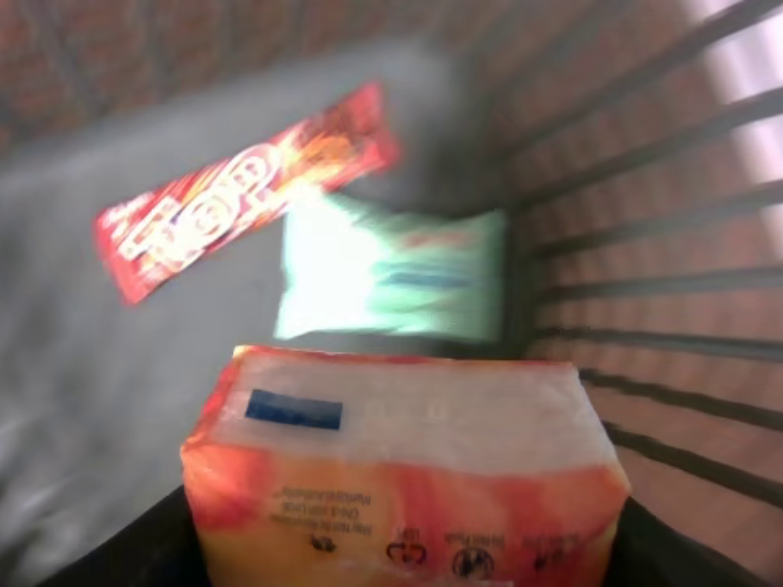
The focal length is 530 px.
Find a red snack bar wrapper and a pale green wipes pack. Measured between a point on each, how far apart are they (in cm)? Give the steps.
Red snack bar wrapper: at (178, 222), depth ≈ 28.2 cm
Pale green wipes pack: at (392, 274), depth ≈ 31.1 cm
Offset across the image ≈ 11.7 cm
Depth offset = 31.1 - 28.2 = 2.9 cm
Total distance = sqrt(offset across the image^2 + depth offset^2) = sqrt(11.7^2 + 2.9^2) = 12.1 cm
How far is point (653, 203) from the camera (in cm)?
26.2
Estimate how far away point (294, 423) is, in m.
0.07
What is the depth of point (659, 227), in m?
0.26
